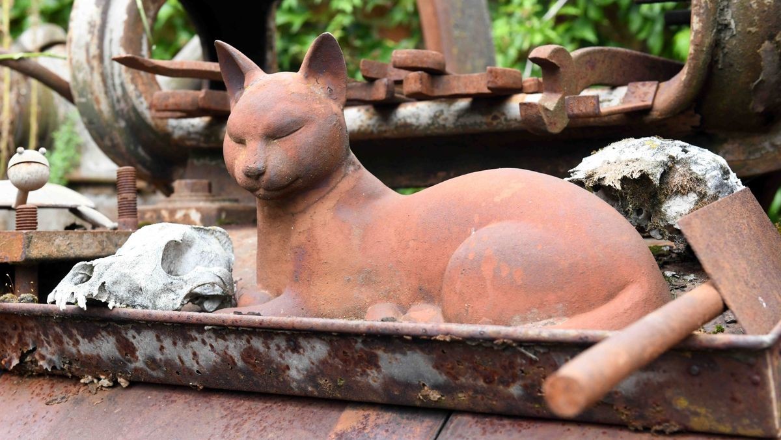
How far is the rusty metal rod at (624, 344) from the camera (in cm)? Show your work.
Edge pixels: (547, 407), (716, 288)
Actual size ≈ 29.3 cm
Size in the image = √((716 − 547)² + (407 − 288)²) = 207 px
Focal length ≈ 810 px
Depth = focal length × actual size / size in the image = 810 × 29.3 / 207 = 114.7 cm
